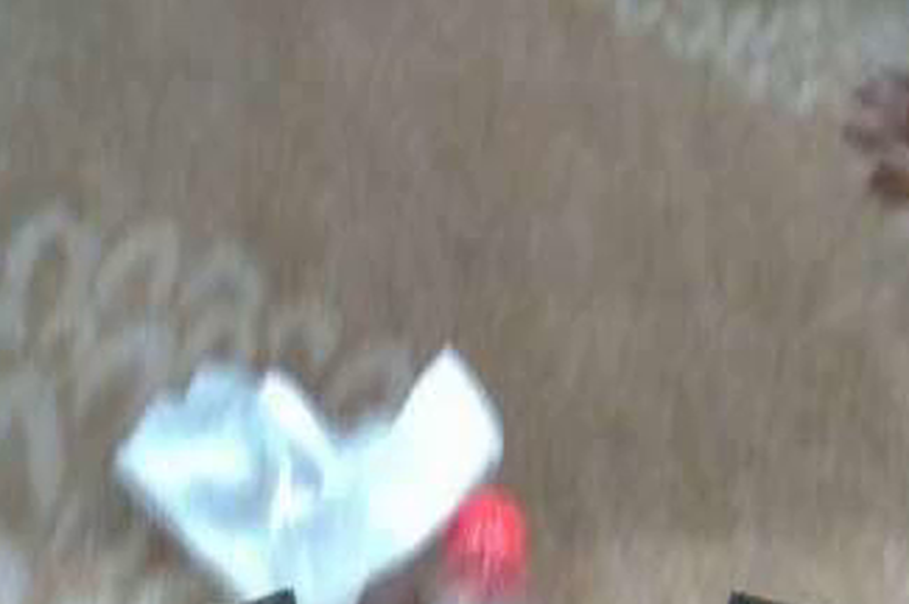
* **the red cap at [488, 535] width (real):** 3.0 cm
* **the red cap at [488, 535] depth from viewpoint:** 34.3 cm
